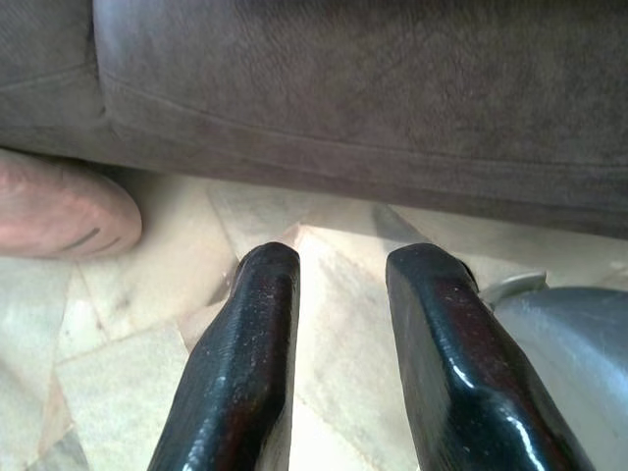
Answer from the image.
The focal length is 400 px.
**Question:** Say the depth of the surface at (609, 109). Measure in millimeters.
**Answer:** 208

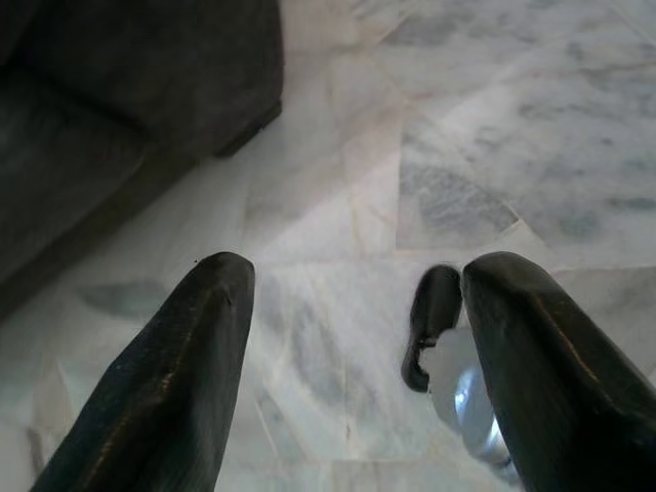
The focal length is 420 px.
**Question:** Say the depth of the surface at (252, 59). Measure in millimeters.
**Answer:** 439

